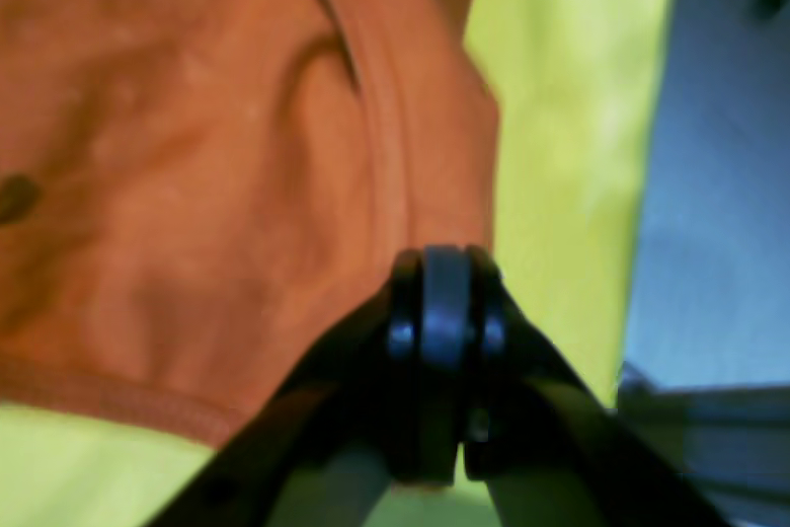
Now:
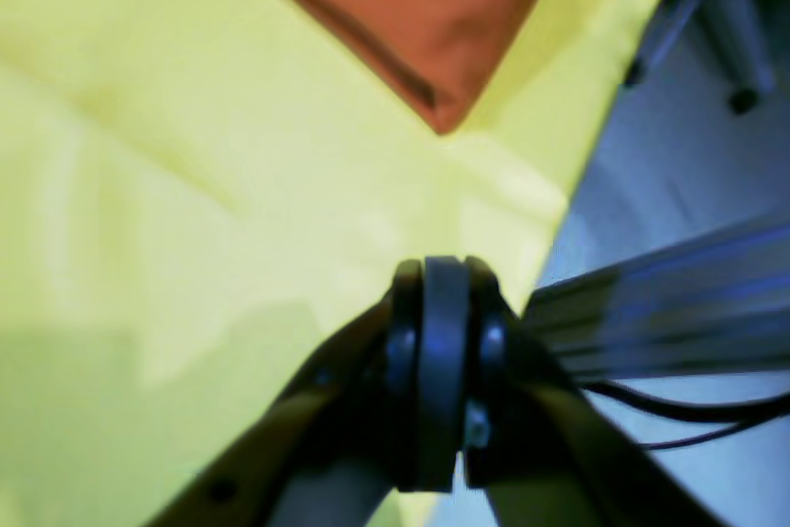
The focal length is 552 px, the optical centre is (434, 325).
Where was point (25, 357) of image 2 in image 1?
out of view
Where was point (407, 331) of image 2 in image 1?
on the gripper
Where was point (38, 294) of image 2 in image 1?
out of view
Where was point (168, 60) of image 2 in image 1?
out of view
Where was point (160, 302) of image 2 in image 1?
out of view
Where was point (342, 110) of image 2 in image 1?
hidden
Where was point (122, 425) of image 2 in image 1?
out of view
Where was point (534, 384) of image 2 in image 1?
on the gripper
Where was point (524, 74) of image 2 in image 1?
hidden
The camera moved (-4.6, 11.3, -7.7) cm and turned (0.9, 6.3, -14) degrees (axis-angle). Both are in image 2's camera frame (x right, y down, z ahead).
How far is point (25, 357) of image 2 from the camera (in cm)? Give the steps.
Same point in image 1: out of view, so can't triangulate
Depth ≈ 17.4 cm
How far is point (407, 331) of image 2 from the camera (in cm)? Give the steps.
Same point in image 1: it moves with the camera, so can't triangulate
Depth ≈ 9.7 cm
